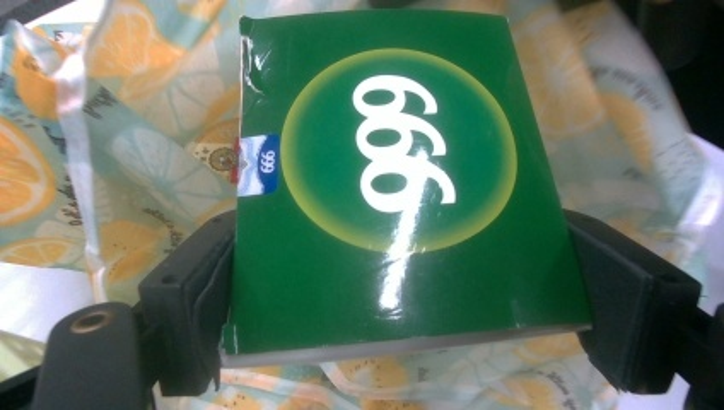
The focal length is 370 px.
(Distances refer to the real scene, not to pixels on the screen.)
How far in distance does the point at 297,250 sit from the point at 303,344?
16 mm

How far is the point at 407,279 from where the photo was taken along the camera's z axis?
0.219ft

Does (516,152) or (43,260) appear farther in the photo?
(43,260)

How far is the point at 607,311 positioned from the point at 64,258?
20.0 cm

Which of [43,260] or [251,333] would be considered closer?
[251,333]

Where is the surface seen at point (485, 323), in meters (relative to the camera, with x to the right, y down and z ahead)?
(0.022, 0.021, 0.066)

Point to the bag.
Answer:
[145, 110]

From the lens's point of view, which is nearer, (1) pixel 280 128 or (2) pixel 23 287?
(1) pixel 280 128

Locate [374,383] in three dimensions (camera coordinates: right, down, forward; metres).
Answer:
(0.006, 0.089, 0.185)

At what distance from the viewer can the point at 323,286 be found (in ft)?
0.217

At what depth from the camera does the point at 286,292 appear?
0.066 m

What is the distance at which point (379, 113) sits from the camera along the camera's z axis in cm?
7.7

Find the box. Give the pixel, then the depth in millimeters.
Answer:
(402, 187), 72 millimeters

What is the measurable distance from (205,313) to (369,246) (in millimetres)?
30

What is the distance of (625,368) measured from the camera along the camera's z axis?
0.214 feet

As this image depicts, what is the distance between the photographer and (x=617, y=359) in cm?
6.7

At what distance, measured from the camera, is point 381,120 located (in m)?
0.077

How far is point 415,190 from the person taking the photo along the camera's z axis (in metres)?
0.072

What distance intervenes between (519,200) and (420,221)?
0.068 ft
